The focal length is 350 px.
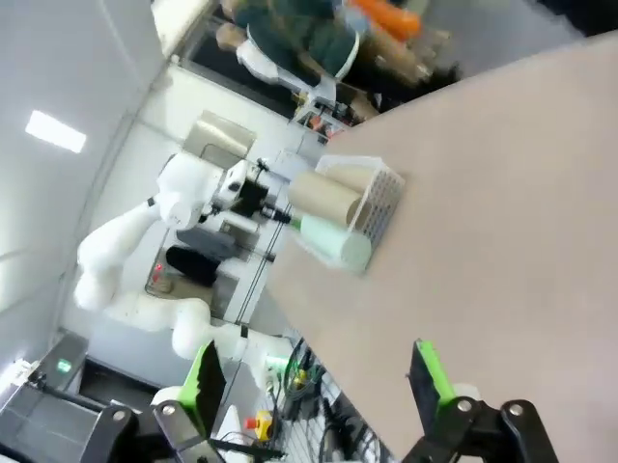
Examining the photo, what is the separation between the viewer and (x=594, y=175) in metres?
0.269

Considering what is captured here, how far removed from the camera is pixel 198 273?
4.190 metres

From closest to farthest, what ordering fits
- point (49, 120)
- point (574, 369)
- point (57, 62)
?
point (574, 369), point (57, 62), point (49, 120)

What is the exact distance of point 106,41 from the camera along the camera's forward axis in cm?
224.0

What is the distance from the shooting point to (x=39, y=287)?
9.727 ft

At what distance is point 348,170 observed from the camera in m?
0.677

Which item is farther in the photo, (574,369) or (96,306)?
(96,306)

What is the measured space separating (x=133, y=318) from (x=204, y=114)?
147.68 inches

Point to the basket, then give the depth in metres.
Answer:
(382, 207), 0.611 metres

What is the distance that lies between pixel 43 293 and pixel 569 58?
4440 mm

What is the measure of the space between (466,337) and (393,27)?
9.848 ft

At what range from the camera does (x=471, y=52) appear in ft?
7.086

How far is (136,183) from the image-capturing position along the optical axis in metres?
3.942

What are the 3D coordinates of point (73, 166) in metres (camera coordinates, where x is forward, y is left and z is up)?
(2.849, 2.311, 0.773)

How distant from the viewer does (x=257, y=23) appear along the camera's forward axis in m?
1.757

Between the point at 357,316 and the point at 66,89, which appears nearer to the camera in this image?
the point at 357,316

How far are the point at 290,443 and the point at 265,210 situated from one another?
659mm

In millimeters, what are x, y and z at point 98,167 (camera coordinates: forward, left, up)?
(3486, 2426, 898)
